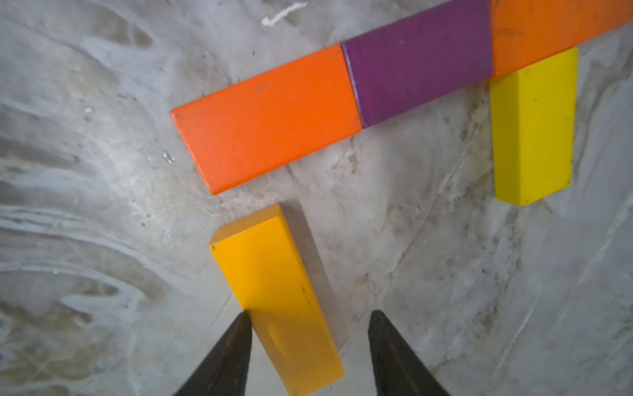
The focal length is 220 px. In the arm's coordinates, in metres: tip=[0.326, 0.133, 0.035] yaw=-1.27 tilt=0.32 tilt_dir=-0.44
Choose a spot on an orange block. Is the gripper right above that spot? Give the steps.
Orange block: pixel (267, 116)
Where the gripper would land: (310, 313)
Offset right in the image: about -0.016 m
Offset up in the image: about 0.078 m
Image right, in the arm's axes = (cos(yaw), sin(yaw)) = (cos(-1.27), sin(-1.27)) = (0.296, -0.955)
Image up, in the arm's axes = (-sin(yaw), cos(yaw)) = (0.955, 0.296)
Move = offset right * image right + offset up * image up = -0.016 * (0.296, -0.955) + 0.078 * (0.955, 0.296) = (0.070, 0.038) m
Goal = tip + move = (0.326, 0.133) + (0.070, 0.038) = (0.396, 0.171) m
Length of the move = sqrt(0.070^2 + 0.038^2) = 0.080 m
Lined up (within 0.02 m)? 0.080 >= 0.02, so no
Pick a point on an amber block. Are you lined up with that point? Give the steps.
Amber block: pixel (274, 291)
Where the gripper would land: (310, 313)
Offset right in the image: about -0.016 m
Offset up in the image: about 0.013 m
Image right, in the arm's axes = (cos(yaw), sin(yaw)) = (cos(-1.27), sin(-1.27)) = (0.296, -0.955)
Image up, in the arm's axes = (-sin(yaw), cos(yaw)) = (0.955, 0.296)
Move = offset right * image right + offset up * image up = -0.016 * (0.296, -0.955) + 0.013 * (0.955, 0.296) = (0.008, 0.019) m
Goal = tip + move = (0.326, 0.133) + (0.008, 0.019) = (0.334, 0.152) m
Length of the move = sqrt(0.008^2 + 0.019^2) = 0.021 m
Lined up (within 0.02 m)? 0.021 >= 0.02, so no
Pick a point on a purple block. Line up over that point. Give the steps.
Purple block: pixel (417, 68)
Where the gripper would land: (310, 313)
Offset right in the image: about 0.039 m
Offset up in the image: about 0.096 m
Image right, in the arm's axes = (cos(yaw), sin(yaw)) = (cos(-1.27), sin(-1.27)) = (0.296, -0.955)
Image up, in the arm's axes = (-sin(yaw), cos(yaw)) = (0.955, 0.296)
Move = offset right * image right + offset up * image up = 0.039 * (0.296, -0.955) + 0.096 * (0.955, 0.296) = (0.103, -0.009) m
Goal = tip + move = (0.326, 0.133) + (0.103, -0.009) = (0.429, 0.124) m
Length of the move = sqrt(0.103^2 + (-0.009)^2) = 0.103 m
Lined up before the move (within 0.02 m)? 0.103 >= 0.02, so no
